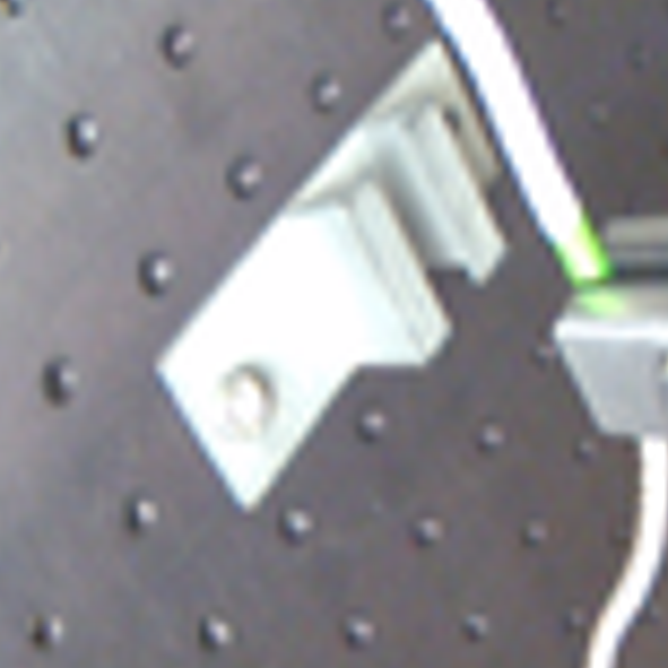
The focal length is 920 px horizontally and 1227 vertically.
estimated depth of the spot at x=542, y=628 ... 22.8 cm
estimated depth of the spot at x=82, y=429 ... 16.6 cm
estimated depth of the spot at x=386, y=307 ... 17.3 cm
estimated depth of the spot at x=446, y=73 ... 20.9 cm
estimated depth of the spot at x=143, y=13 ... 17.3 cm
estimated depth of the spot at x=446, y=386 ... 21.2 cm
